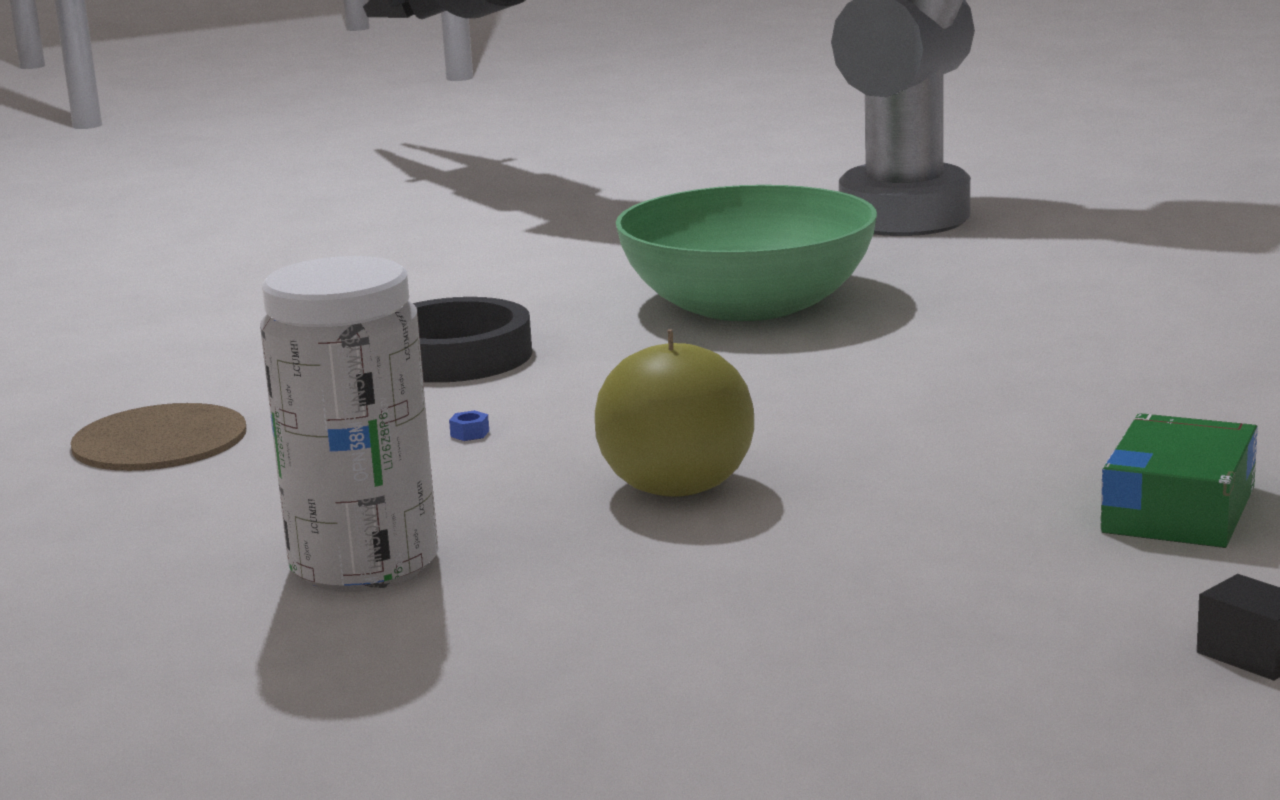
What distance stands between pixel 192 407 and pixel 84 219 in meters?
0.51

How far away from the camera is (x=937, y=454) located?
3.556 feet

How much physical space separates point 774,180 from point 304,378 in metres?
0.80

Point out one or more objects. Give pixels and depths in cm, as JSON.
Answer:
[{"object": "nut", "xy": [469, 425], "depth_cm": 113.5}, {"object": "block", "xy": [1241, 625], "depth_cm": 83.8}]

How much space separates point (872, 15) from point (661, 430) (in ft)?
1.79

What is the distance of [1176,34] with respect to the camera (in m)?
2.17

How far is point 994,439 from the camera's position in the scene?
110.0cm

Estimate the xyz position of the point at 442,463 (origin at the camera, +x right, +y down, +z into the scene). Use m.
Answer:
(-0.106, 0.034, 1.107)

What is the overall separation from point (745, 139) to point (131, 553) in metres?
0.92

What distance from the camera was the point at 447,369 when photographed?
1.23 m

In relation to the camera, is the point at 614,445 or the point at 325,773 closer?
the point at 325,773

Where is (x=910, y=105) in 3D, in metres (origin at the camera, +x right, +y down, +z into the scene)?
(0.192, -0.209, 1.471)

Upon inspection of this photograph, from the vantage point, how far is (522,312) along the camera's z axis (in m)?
1.28

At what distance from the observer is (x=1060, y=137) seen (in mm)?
1754

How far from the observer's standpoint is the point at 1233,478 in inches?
37.51

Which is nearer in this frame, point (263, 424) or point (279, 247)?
point (263, 424)

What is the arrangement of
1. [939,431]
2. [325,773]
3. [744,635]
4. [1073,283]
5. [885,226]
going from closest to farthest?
[325,773] < [744,635] < [939,431] < [1073,283] < [885,226]

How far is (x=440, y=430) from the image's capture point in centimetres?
115.6
